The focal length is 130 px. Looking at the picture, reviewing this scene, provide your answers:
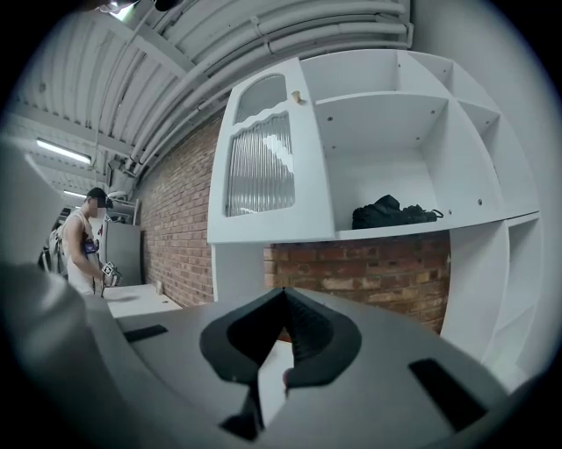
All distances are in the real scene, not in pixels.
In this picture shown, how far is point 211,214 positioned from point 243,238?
4.97 inches

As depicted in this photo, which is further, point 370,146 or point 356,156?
point 356,156

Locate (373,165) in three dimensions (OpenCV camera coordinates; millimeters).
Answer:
(323, -208, 400)

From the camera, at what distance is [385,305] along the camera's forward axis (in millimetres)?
386

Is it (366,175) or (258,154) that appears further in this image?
(366,175)

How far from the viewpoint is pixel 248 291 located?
411 millimetres

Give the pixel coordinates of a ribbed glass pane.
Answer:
(259,166)

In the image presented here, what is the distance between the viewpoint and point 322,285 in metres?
0.490

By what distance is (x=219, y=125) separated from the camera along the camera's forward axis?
92.8 cm

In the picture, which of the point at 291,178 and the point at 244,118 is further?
the point at 244,118

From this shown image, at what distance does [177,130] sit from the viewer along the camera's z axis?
1.078 metres

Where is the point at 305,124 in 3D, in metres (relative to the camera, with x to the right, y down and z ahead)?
(0.045, -0.204, 0.237)

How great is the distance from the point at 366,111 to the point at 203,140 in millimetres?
1292

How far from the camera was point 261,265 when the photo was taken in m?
0.505

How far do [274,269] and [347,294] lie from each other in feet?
1.053

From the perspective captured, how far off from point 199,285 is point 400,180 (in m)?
1.202

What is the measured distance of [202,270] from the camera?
76.9 centimetres

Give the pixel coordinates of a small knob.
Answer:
[297,96]

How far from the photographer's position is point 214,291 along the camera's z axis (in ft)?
0.992
